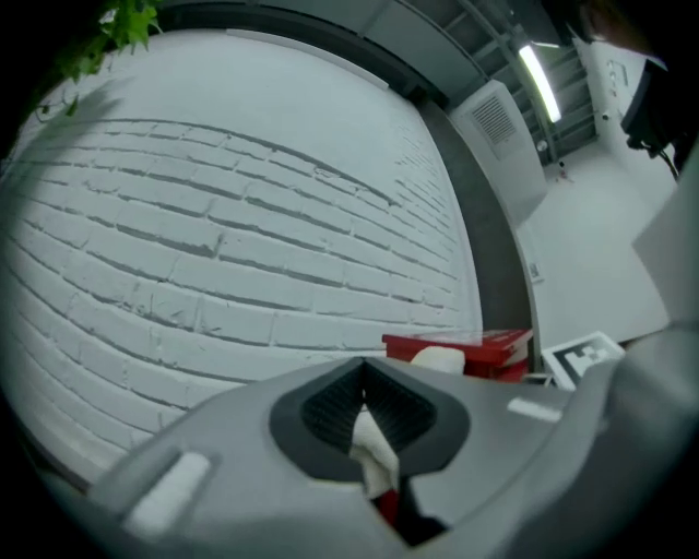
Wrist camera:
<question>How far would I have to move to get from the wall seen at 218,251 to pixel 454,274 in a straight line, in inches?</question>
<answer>28.7</answer>
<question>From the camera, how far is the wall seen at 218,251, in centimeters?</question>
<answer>23.3</answer>
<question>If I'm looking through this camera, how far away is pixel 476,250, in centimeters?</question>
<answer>65.2</answer>
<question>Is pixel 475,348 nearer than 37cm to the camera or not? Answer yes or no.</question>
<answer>yes</answer>
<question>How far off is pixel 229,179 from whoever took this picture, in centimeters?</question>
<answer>26.2</answer>
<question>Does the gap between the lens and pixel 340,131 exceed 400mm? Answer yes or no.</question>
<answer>yes</answer>
